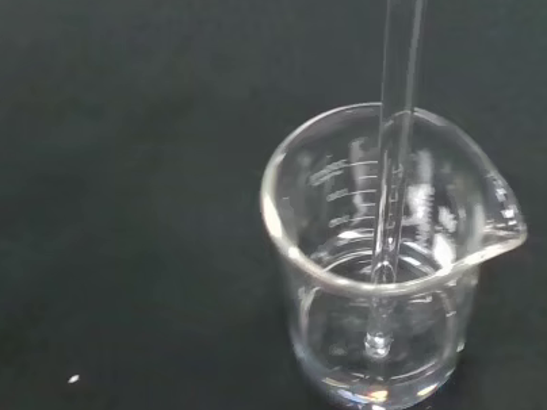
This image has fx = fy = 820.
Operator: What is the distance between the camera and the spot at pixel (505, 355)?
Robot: 30.8 cm
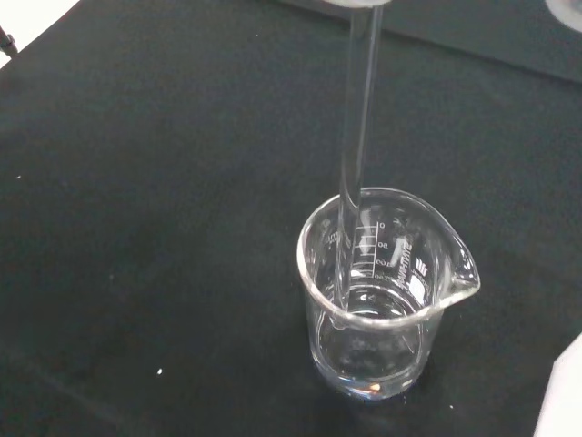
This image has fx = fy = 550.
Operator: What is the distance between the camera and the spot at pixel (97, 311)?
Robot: 32.9 cm
